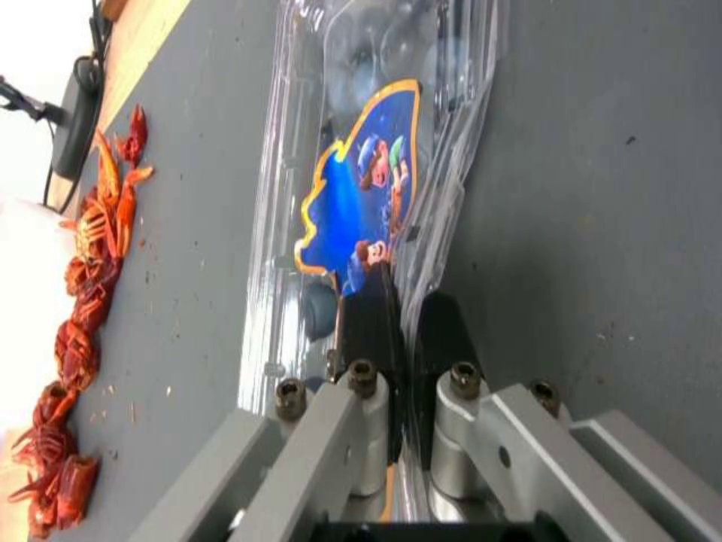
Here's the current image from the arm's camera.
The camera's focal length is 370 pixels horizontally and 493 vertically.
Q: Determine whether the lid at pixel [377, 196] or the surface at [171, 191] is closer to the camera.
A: the lid at pixel [377, 196]
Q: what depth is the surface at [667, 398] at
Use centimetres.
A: 8.8 centimetres
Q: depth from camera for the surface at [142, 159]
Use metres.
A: 0.364 metres
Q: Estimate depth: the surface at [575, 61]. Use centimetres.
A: 11.3 centimetres
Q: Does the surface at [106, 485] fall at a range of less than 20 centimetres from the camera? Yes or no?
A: no
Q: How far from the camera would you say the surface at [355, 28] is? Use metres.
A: 0.158 metres
